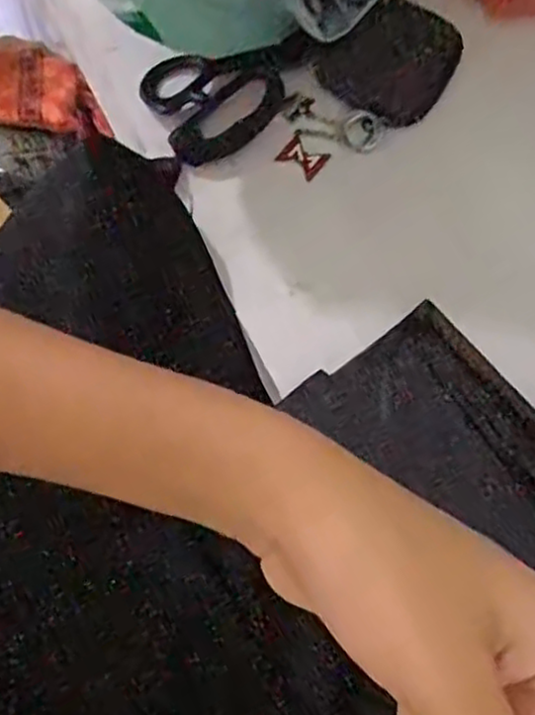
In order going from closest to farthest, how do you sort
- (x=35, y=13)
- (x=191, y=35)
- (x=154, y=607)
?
(x=154, y=607) < (x=191, y=35) < (x=35, y=13)

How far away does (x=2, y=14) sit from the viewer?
1.082 metres

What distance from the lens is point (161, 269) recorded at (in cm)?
47.5

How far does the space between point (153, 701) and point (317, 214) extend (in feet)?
1.048

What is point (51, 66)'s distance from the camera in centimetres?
88.4

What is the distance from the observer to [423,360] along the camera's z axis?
430mm

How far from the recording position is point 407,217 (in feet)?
1.627

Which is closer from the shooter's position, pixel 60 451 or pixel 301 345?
pixel 60 451

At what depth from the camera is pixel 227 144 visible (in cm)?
49.4

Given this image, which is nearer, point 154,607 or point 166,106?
point 154,607

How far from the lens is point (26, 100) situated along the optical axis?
84.3 cm

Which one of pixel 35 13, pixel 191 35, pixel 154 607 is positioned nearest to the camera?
pixel 154 607

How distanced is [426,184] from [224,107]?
0.486 ft

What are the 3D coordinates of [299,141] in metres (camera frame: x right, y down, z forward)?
(0.021, -0.150, 0.506)

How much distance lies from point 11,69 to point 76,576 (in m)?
0.683

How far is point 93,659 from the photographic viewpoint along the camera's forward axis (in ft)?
1.316

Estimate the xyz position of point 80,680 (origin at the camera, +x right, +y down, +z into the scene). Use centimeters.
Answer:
(-10.6, 18.2, 39.6)

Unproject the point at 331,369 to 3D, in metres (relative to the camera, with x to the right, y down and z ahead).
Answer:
(0.038, 0.008, 0.441)

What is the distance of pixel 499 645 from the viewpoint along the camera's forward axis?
182 millimetres

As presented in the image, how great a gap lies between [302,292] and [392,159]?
0.125 m

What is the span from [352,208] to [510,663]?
358 mm

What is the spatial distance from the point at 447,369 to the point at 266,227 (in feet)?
0.496
